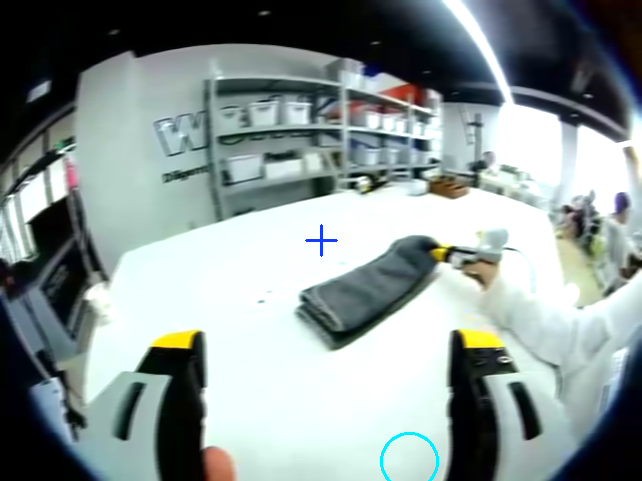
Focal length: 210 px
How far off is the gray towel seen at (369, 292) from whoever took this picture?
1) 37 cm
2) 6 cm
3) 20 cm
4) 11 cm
1

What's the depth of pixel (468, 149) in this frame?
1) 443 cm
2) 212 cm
1

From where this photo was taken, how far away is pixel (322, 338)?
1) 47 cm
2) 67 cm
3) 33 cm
3

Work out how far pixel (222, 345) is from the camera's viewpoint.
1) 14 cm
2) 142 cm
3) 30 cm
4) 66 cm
3

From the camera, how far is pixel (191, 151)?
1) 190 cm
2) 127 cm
1

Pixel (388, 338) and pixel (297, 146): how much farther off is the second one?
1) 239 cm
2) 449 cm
1

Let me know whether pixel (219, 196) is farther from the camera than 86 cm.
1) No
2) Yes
2

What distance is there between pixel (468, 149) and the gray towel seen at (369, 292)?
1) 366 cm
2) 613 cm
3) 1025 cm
2

